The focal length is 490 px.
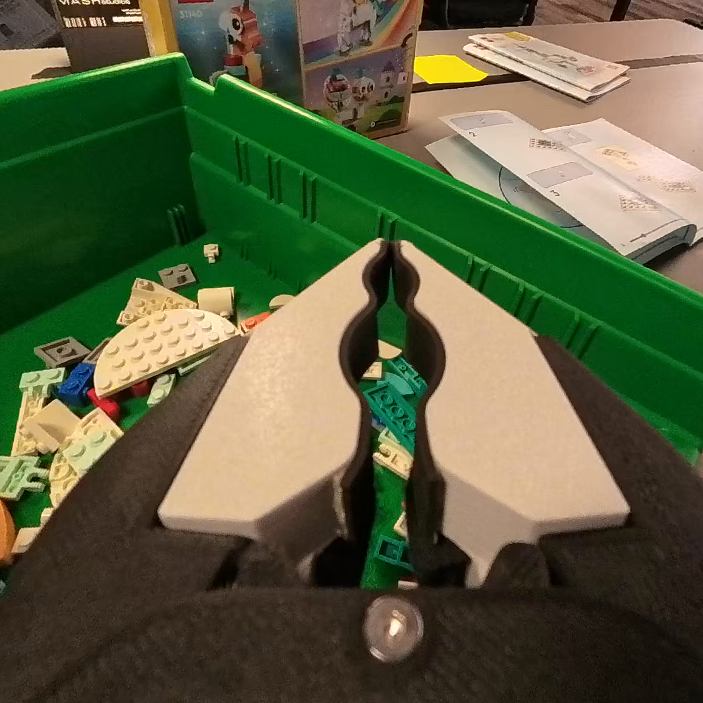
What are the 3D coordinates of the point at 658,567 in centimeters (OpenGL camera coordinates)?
(3.8, -2.6, -6.0)

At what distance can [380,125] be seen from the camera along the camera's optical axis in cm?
39.3

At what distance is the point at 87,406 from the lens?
0.752 feet

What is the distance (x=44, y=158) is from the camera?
22.2cm

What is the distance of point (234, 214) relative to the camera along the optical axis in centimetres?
27.5

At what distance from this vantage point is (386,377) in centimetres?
23.6

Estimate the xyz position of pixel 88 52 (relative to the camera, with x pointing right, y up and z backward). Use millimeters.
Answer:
(-236, 276, -439)

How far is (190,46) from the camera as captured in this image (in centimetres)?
27.9

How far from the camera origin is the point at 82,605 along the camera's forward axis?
6.3 cm

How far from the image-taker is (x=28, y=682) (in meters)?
0.058

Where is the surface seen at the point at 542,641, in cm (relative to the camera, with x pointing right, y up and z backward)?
(2.0, -2.8, -5.1)

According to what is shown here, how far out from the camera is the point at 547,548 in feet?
0.207
